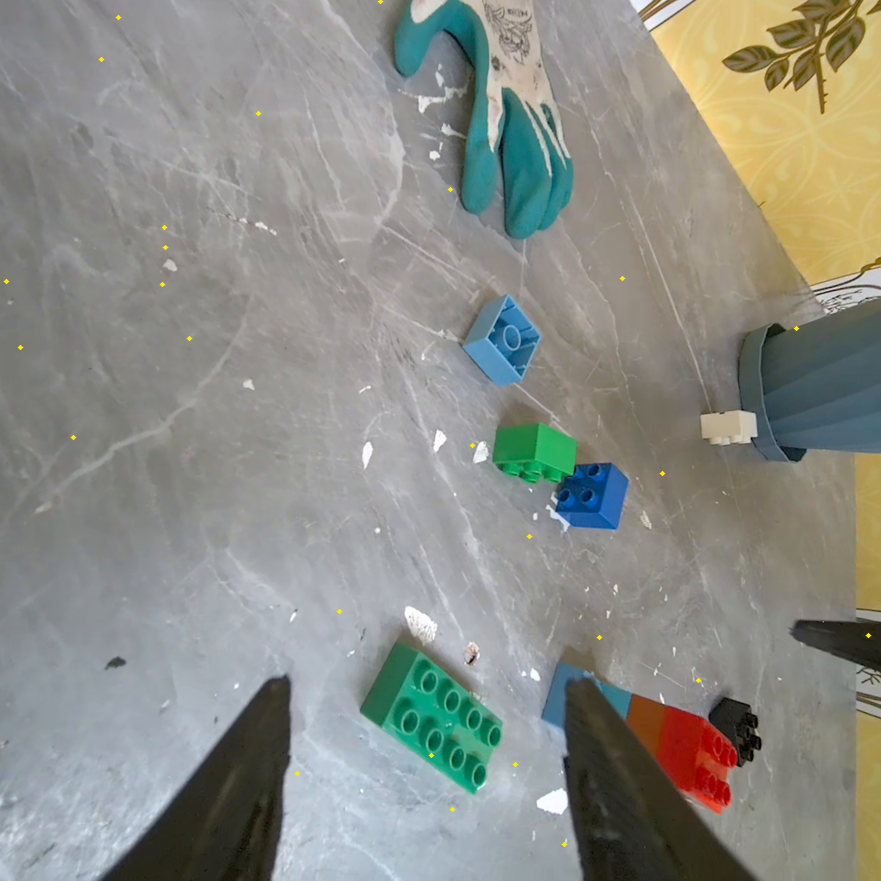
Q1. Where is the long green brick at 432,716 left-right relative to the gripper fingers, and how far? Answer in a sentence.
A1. The horizontal offset in the image from the tool tip to the long green brick at 432,716 is 0.5 centimeters to the right.

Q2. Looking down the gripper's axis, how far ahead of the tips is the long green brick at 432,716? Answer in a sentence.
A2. The gripper's remaining advance to be level with the long green brick at 432,716 is 7.5 centimeters.

